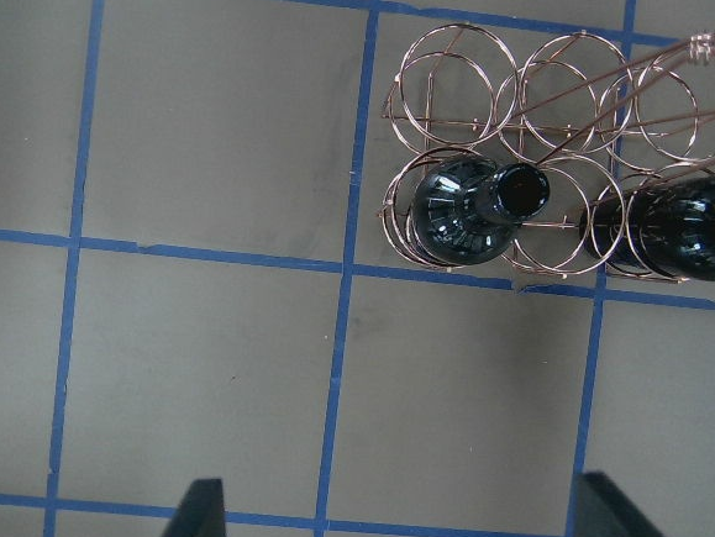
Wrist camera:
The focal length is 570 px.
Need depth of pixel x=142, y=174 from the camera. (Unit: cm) About 50.9cm
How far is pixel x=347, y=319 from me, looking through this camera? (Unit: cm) About 52.3cm
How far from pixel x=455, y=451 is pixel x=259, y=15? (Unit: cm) About 43.6cm
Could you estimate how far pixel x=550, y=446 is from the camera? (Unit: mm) About 538mm
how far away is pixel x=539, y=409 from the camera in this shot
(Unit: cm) About 53.6cm
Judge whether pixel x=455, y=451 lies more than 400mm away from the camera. Yes
